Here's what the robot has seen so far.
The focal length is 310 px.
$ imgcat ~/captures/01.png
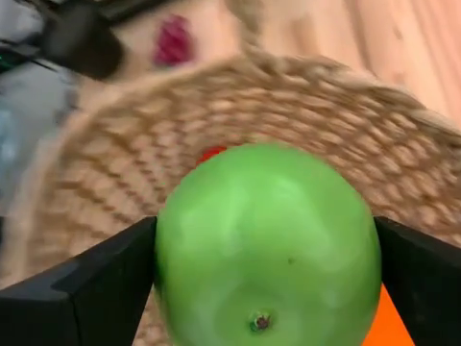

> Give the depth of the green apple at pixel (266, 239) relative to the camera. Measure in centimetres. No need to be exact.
8 centimetres
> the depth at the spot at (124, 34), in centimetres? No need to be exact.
56 centimetres
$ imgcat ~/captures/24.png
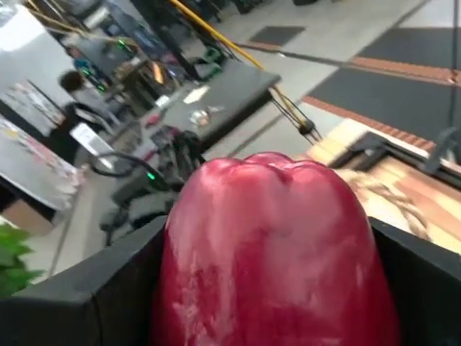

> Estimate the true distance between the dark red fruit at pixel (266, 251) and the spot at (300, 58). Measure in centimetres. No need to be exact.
384 centimetres
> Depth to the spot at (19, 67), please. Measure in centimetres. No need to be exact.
410 centimetres
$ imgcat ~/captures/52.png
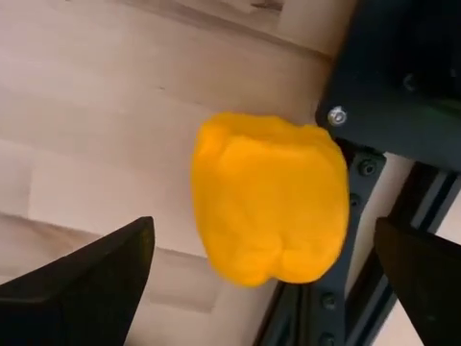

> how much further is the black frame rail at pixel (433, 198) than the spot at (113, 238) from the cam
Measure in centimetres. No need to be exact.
9 centimetres
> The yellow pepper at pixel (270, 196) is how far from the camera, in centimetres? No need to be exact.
12 centimetres
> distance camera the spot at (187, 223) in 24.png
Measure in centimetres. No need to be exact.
8 centimetres
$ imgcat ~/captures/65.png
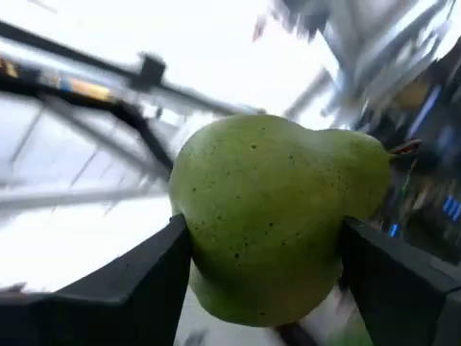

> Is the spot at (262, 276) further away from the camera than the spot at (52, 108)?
no
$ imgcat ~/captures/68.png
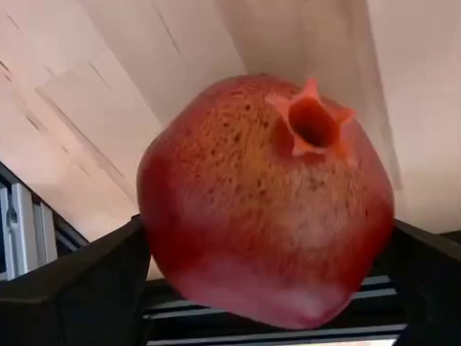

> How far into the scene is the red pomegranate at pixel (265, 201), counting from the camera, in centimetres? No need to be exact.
7 centimetres
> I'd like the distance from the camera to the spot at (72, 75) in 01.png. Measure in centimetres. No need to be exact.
57 centimetres
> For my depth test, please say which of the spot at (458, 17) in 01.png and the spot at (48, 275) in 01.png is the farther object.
the spot at (458, 17) in 01.png
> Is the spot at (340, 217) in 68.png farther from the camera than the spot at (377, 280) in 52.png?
no
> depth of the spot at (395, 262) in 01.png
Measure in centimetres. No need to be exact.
9 centimetres
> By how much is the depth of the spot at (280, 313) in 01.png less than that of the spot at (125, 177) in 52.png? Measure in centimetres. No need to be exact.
10 centimetres
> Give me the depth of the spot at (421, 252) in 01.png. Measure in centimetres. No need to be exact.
8 centimetres
